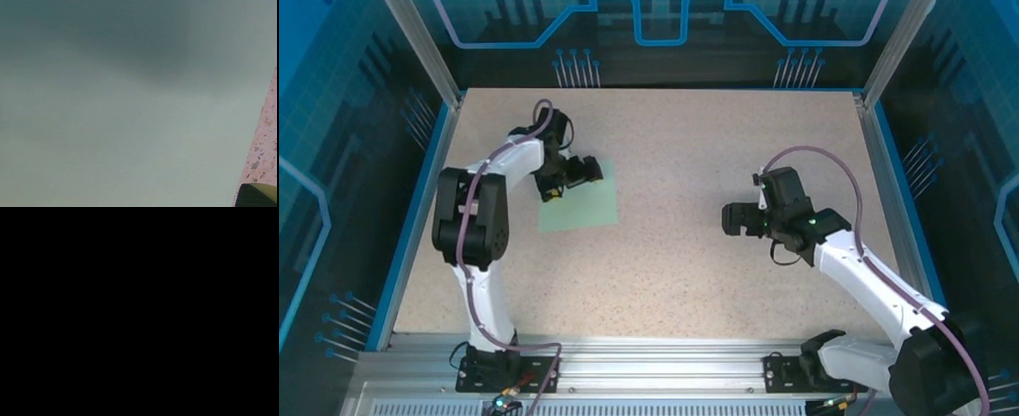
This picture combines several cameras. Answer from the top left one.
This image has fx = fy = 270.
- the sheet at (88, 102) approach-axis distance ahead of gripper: 3 centimeters.
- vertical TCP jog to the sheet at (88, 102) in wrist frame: Up by 2 centimeters.
